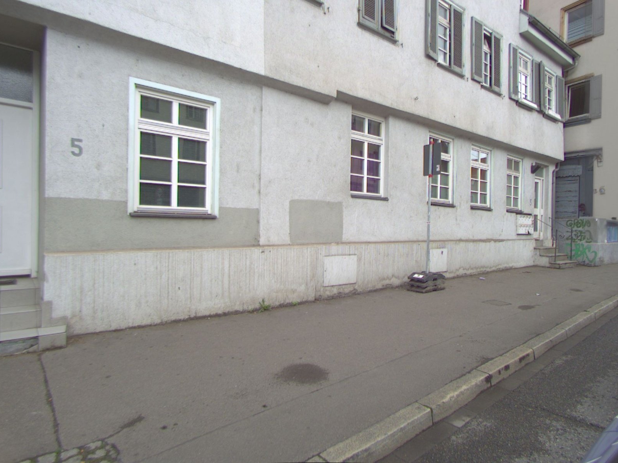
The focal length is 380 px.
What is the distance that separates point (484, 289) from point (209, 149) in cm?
596

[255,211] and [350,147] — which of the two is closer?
[255,211]

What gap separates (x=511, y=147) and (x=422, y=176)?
14.8 feet

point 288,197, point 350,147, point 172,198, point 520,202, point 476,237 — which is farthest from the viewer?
point 520,202

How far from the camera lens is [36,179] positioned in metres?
4.81

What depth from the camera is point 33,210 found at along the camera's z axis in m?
5.00

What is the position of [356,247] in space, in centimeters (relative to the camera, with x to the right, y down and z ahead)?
(90, 30, 723)

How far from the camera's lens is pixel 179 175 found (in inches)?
210

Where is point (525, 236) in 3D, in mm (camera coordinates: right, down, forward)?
(6867, 163, 11946)

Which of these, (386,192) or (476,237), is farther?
(476,237)

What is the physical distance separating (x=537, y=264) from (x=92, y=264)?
41.0 ft

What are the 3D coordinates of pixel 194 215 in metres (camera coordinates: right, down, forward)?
(-1.60, -0.22, 5.41)

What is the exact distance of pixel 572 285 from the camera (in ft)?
28.0

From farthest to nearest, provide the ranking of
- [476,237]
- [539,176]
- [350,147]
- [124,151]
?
[539,176] > [476,237] > [350,147] > [124,151]

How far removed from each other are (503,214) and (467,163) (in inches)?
91.6

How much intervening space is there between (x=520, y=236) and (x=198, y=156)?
1038 cm

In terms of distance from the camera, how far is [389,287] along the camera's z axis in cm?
776

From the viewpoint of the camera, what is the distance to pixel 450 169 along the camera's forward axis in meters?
9.58

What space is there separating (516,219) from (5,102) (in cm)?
1219

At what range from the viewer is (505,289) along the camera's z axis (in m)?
7.90

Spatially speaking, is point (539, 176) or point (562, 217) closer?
point (539, 176)

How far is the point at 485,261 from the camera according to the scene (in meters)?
10.3

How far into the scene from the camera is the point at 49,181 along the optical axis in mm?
4437
